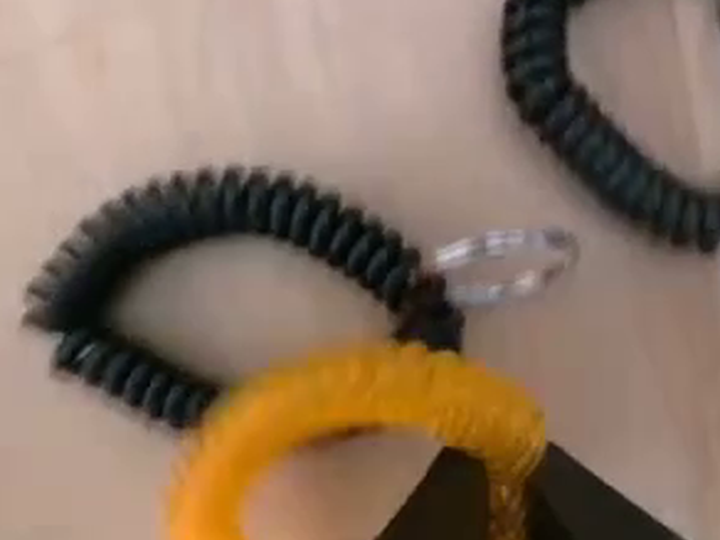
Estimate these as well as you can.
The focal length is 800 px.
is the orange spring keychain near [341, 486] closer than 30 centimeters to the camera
Yep.
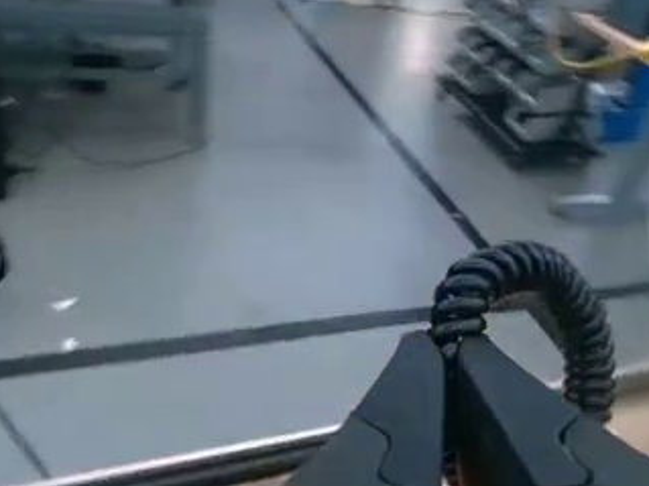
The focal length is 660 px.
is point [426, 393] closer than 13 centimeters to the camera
Yep.
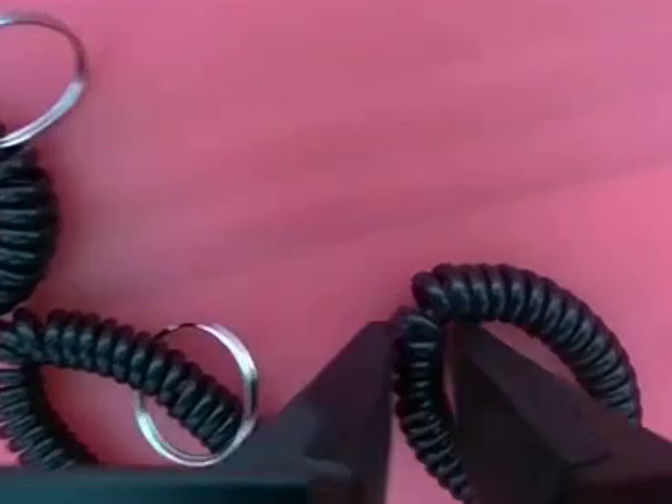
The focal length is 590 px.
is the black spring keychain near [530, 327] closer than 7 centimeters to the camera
Nope.
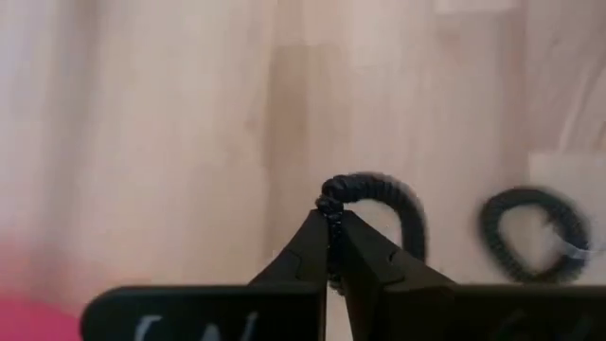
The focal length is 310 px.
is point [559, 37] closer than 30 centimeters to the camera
Yep.
